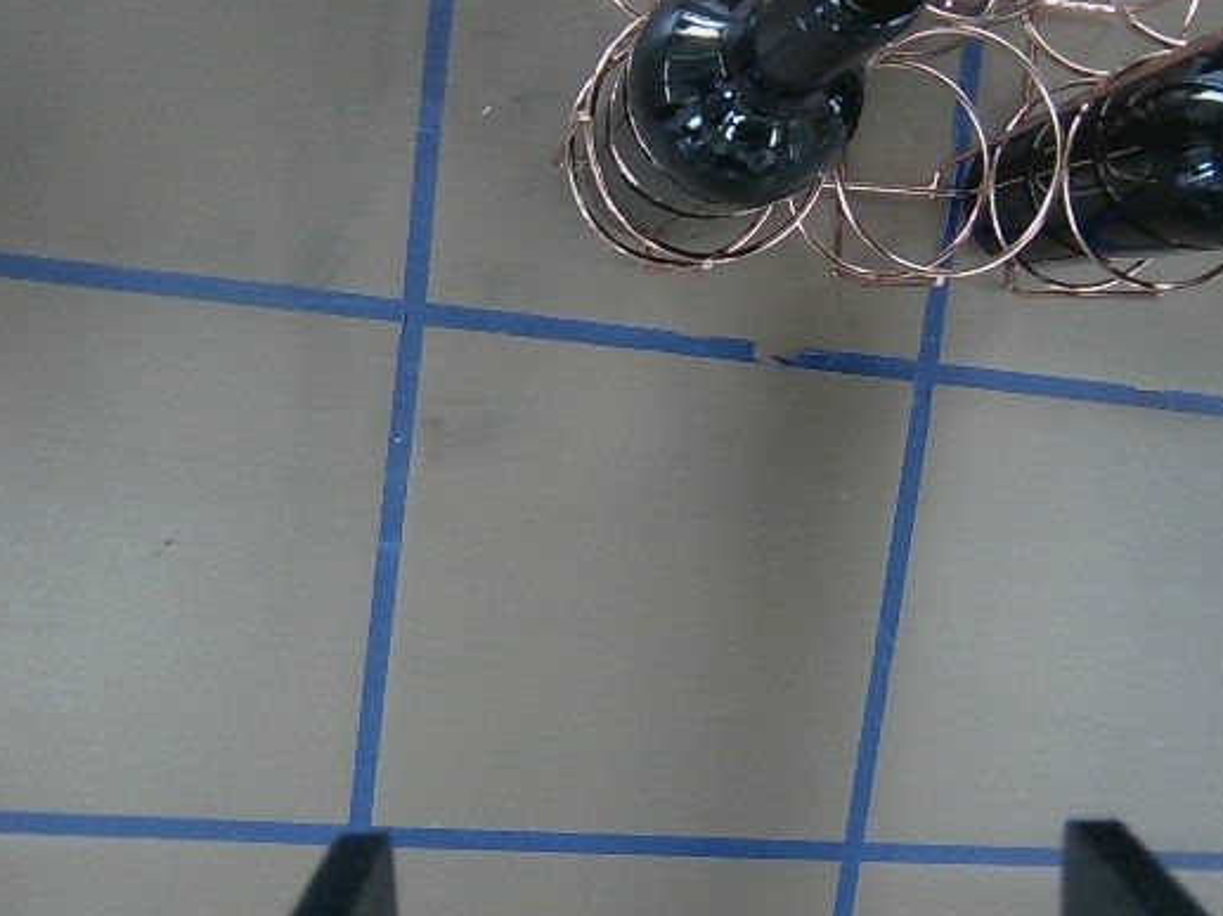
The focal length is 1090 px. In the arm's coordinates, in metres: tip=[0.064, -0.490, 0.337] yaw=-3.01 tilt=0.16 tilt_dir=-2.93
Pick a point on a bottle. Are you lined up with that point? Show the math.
Bottle: pixel (732, 110)
Spot straight below the gripper: (550, 517)
Offset right in the picture: about 0.041 m
Offset up in the picture: about 0.140 m
Picture right, in the arm's axes = (cos(yaw), sin(yaw)) = (cos(-3.01), sin(-3.01)) = (-0.991, -0.131)
Picture up, in the arm's axes = (-sin(yaw), cos(yaw)) = (0.131, -0.991)
Move = offset right * picture right + offset up * picture up = 0.041 * (-0.991, -0.131) + 0.140 * (0.131, -0.991) = (-0.022, -0.144) m
New position = tip + move = (0.064, -0.490) + (-0.022, -0.144) = (0.042, -0.634) m
Length of the move = sqrt((-0.022)^2 + (-0.144)^2) = 0.146 m
Lined up (within 0.02 m)? 0.146 >= 0.02, so no
